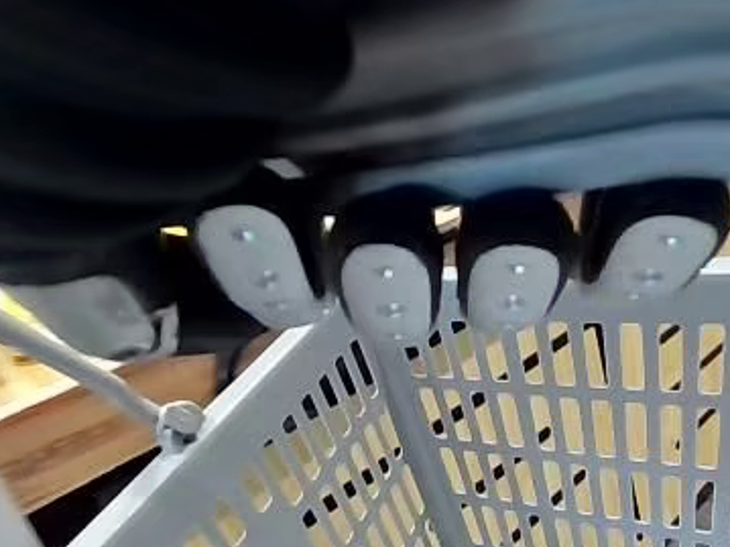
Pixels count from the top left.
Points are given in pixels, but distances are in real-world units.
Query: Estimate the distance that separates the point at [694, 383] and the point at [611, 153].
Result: 231 millimetres
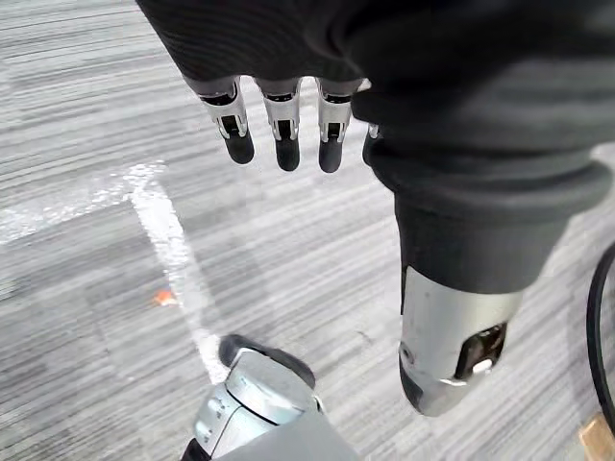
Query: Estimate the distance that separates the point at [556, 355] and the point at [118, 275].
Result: 916 millimetres
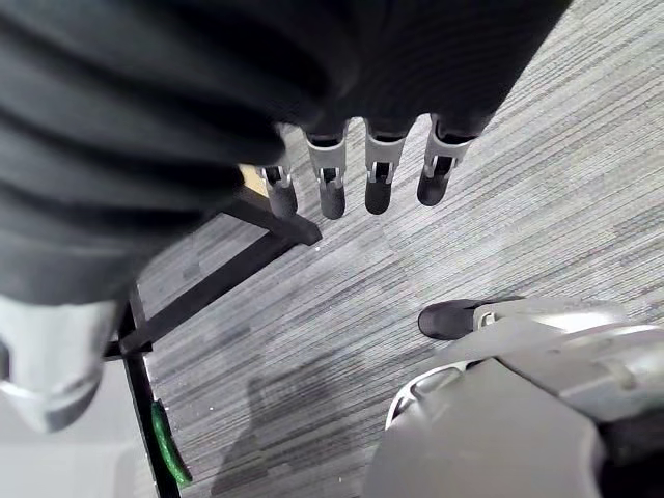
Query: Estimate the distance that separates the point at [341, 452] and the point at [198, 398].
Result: 382 millimetres
